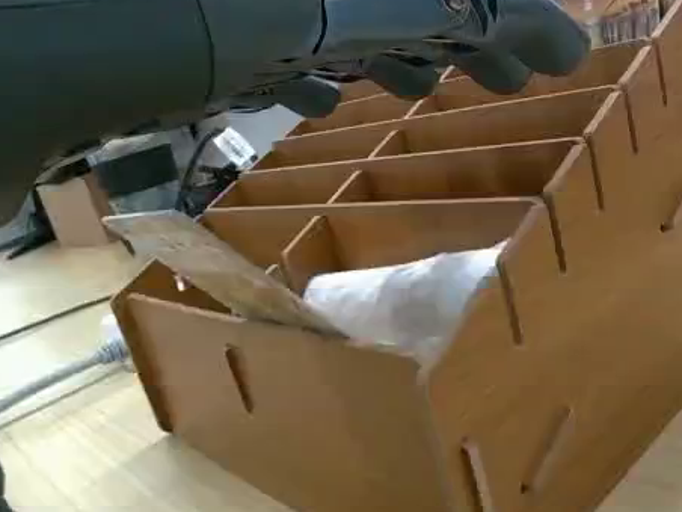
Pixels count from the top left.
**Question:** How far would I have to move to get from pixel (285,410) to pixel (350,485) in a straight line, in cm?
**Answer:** 2.9 cm

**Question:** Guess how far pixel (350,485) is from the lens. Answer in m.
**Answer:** 0.179 m

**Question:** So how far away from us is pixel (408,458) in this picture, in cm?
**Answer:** 14.9 cm

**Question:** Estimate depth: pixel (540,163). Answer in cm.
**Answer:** 17.6 cm

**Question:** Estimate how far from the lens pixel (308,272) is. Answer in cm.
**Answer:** 22.8 cm

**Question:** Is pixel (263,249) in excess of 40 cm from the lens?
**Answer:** no

